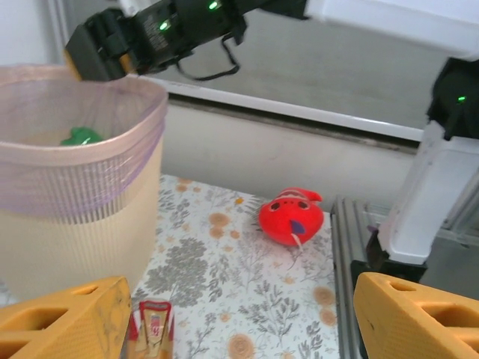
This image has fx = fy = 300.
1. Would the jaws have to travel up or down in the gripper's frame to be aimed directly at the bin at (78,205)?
down
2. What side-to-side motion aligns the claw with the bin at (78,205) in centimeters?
17.0 to the left
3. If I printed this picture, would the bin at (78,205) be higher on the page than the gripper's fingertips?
yes
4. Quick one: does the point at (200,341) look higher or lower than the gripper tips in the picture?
lower
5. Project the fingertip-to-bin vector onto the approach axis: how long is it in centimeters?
19.6
